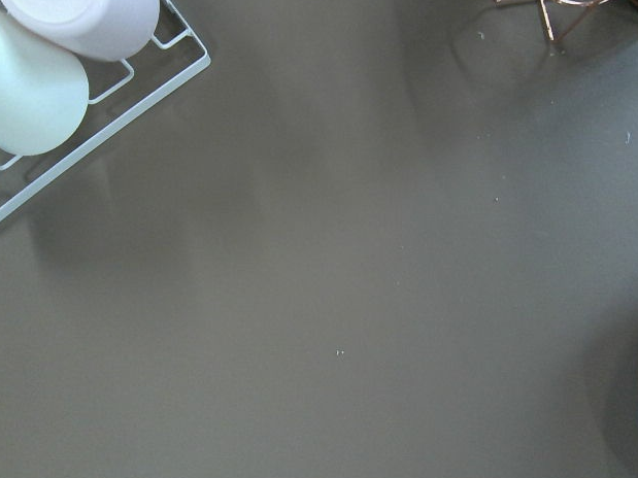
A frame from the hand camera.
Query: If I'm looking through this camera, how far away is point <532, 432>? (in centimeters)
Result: 36.6 centimeters
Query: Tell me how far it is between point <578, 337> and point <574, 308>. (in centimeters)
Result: 2.3 centimeters
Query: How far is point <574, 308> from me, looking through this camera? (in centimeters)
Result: 37.5 centimeters
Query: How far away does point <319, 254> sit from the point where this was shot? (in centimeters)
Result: 37.7 centimeters
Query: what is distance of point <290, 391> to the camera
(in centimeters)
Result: 36.7 centimeters
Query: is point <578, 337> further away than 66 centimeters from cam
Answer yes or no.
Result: no
